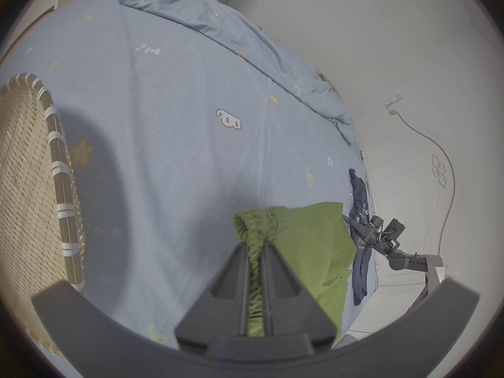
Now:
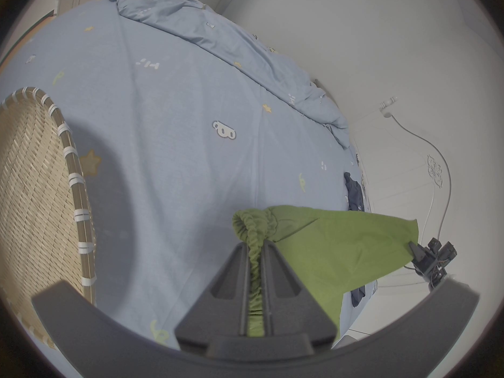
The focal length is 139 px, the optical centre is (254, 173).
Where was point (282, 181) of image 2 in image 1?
[289, 176]
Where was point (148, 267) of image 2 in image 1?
[144, 268]
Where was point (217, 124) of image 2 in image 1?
[221, 113]
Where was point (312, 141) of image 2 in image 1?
[318, 135]
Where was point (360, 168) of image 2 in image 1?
[364, 165]
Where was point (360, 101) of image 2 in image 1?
[366, 97]
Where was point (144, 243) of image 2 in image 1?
[139, 242]
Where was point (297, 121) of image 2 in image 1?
[303, 114]
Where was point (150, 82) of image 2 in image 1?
[150, 68]
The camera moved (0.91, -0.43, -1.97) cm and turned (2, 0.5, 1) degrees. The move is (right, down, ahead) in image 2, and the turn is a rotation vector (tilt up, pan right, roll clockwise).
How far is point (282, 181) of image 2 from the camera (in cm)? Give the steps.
In image 1: (289, 176)
Lens distortion: small
Without the rotation = (289, 176) rotated by (-2, -0.5, -1) degrees = (288, 180)
Disparity in x = 288 − 282 = 6 px, too small to triangulate
Estimated depth ≈ 31.9 cm
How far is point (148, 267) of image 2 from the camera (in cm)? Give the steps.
In image 1: (144, 268)
Lens distortion: too large to triangulate
Estimated depth ≈ 12.1 cm
